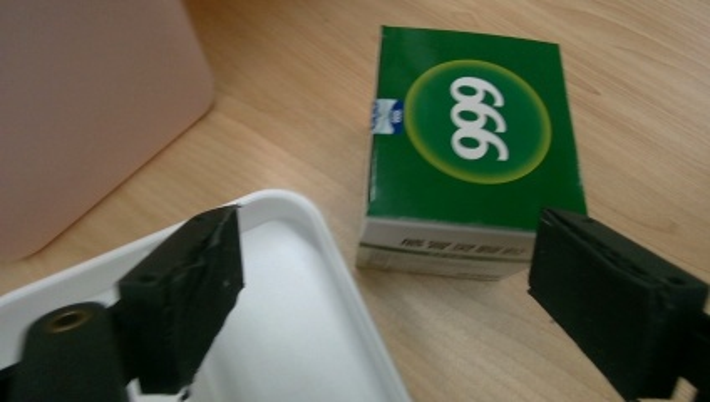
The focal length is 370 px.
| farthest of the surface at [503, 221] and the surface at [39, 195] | surface at [39, 195] |
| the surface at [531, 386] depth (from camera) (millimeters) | 172 |
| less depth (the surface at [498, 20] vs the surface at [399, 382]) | surface at [399, 382] |
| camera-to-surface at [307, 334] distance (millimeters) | 178 |
